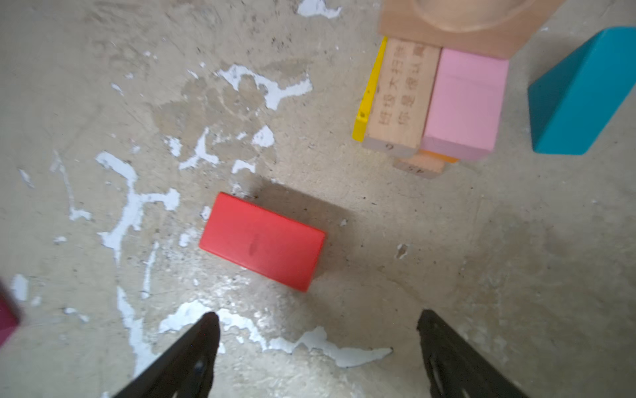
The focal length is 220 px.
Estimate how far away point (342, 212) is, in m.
0.141
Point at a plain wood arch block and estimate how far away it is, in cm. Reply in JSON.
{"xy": [489, 28], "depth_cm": 8.7}
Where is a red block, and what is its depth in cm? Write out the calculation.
Location: (266, 242)
Endpoints: (208, 220), (316, 262)
Size in pixels = sqrt((316 - 208)^2 + (262 - 220)^2) = 116 px
True size: about 6.0 cm
Depth = focal length * true size / size in pixels = 220 * 6.0 / 116 = 11.4 cm
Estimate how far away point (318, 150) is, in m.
0.147
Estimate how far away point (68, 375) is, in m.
0.143
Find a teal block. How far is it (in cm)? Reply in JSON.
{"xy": [577, 96], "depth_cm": 11.6}
